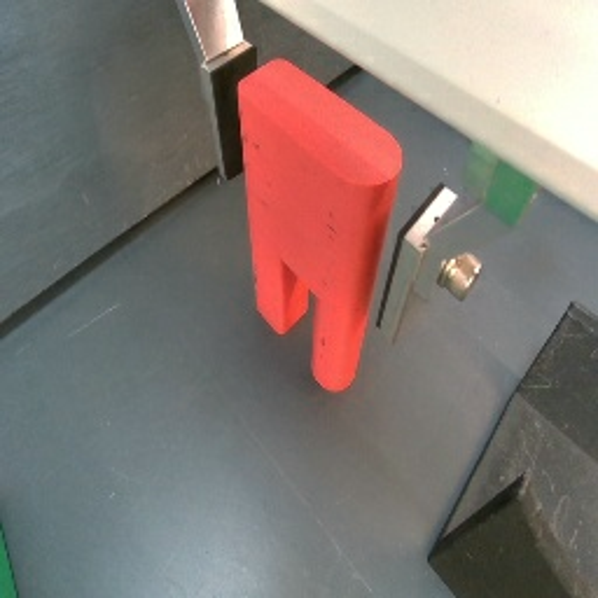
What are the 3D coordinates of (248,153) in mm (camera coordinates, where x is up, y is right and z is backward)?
(43, -17, -142)

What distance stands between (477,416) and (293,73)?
0.147 m

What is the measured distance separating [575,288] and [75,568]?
281 mm

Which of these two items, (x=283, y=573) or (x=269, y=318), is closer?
(x=283, y=573)

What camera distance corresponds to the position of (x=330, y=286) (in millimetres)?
139

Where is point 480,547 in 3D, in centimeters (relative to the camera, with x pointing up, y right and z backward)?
(-5.9, 5.9, -11.4)

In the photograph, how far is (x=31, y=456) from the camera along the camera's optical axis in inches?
6.67

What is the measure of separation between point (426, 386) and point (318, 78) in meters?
0.205

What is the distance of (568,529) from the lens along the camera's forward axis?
0.490 feet

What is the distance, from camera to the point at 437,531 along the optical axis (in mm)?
155

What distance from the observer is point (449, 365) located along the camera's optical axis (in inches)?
7.54

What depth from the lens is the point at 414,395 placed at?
184mm

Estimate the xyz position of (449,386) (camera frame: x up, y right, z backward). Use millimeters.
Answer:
(-34, 81, -186)

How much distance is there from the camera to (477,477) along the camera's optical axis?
15.9cm

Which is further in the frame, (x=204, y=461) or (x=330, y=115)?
(x=204, y=461)

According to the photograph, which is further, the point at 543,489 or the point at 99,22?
the point at 99,22

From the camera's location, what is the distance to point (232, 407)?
18.1 cm

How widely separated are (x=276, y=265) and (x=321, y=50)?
191 mm

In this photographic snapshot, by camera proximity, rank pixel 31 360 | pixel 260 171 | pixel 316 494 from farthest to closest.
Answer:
pixel 31 360 → pixel 316 494 → pixel 260 171

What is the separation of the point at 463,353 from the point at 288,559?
0.391 ft

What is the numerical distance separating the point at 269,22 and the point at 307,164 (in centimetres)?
19.5

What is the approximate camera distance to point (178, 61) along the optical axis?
0.773ft

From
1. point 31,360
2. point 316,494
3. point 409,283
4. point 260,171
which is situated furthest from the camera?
point 31,360
